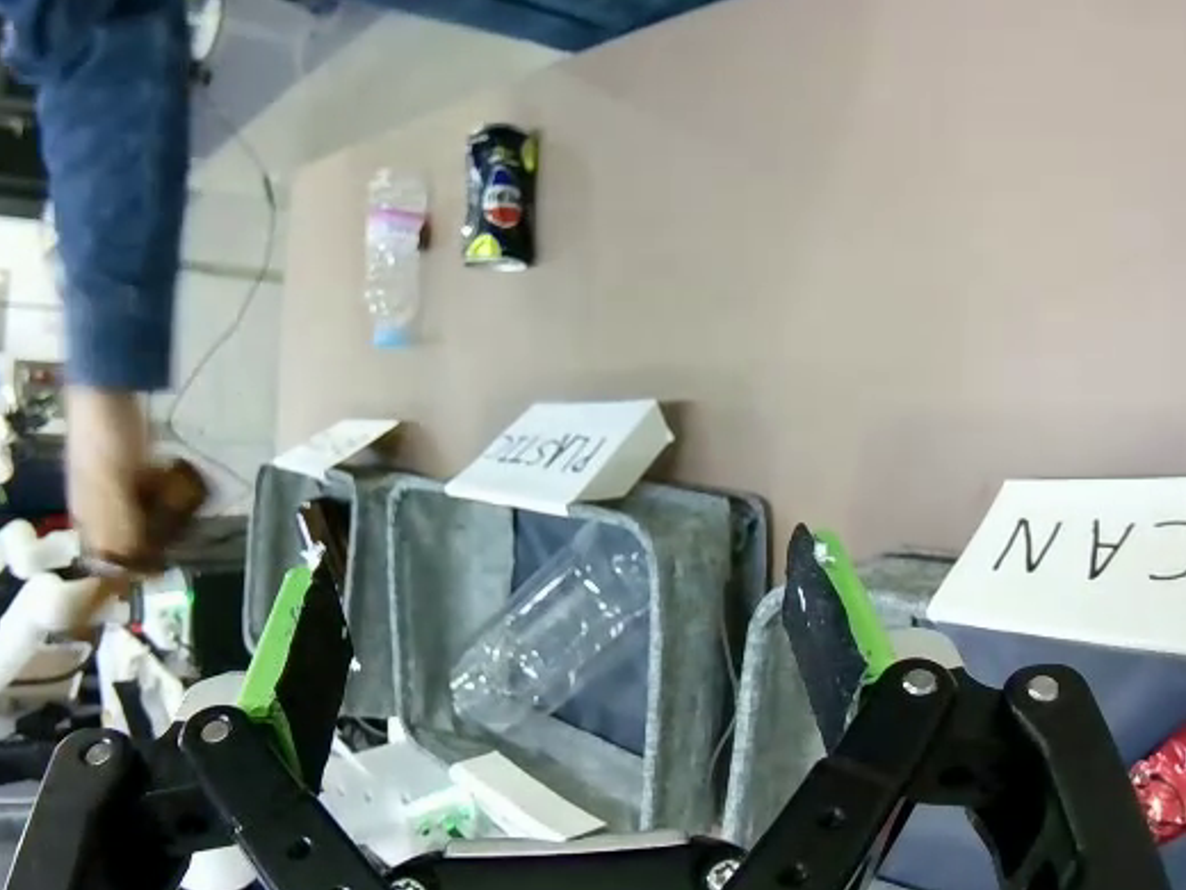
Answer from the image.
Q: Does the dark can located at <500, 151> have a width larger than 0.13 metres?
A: nope
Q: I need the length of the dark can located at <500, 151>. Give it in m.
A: 0.116
